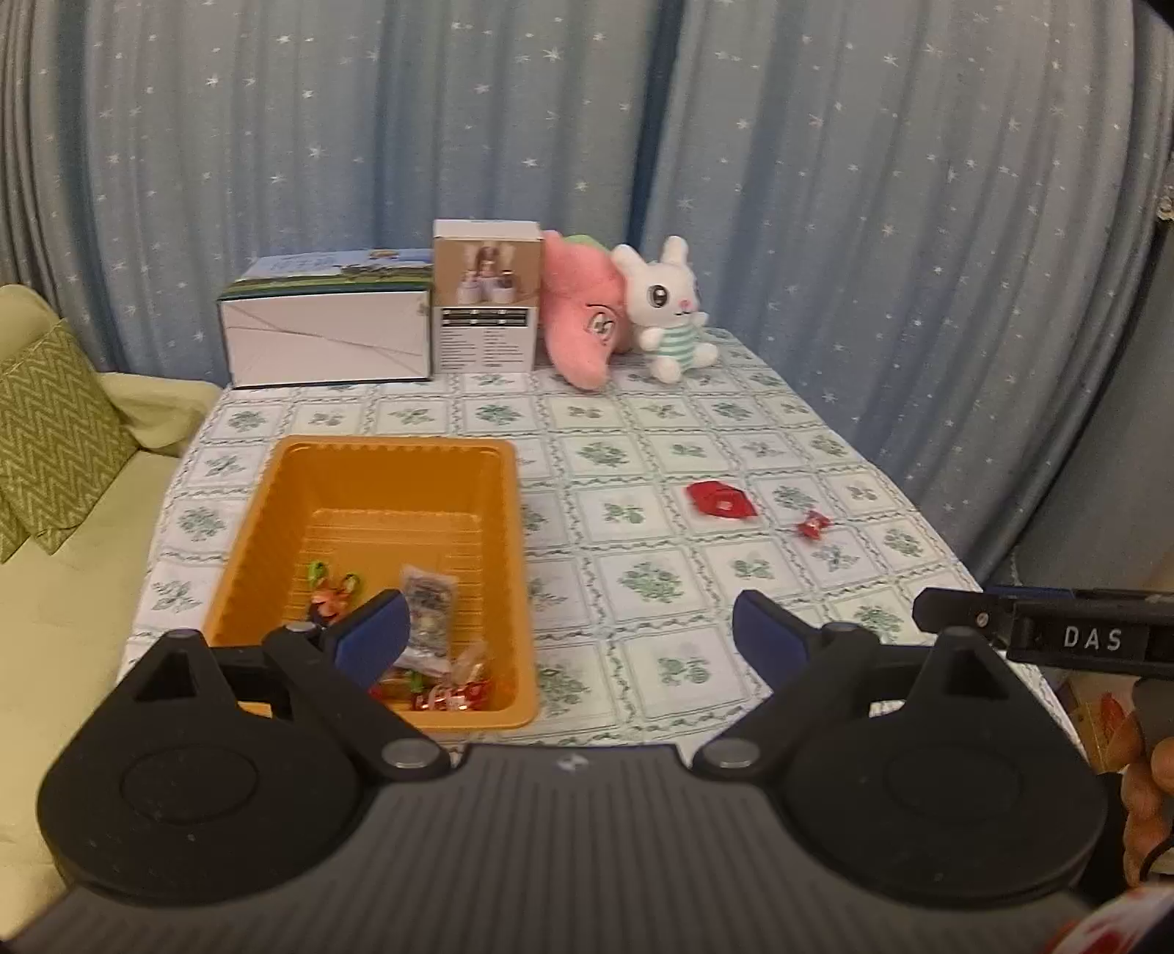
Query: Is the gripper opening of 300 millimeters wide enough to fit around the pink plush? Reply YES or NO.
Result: YES.
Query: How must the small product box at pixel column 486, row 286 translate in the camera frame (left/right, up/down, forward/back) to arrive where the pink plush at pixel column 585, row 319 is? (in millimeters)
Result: 123 millimeters to the right, then 30 millimeters down, then 58 millimeters forward.
